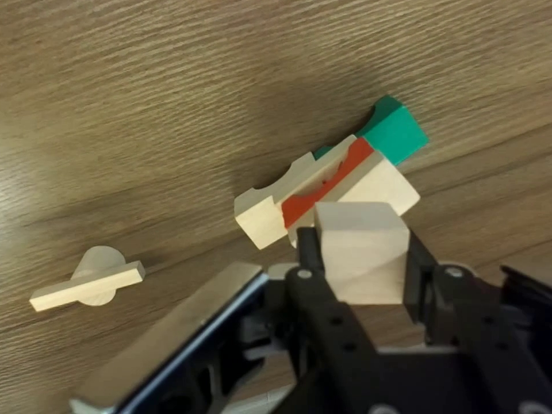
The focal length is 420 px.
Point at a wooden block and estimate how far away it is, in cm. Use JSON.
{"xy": [363, 230], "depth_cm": 14.6}
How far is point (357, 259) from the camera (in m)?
0.15
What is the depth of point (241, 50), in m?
0.25
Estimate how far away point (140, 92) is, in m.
0.25
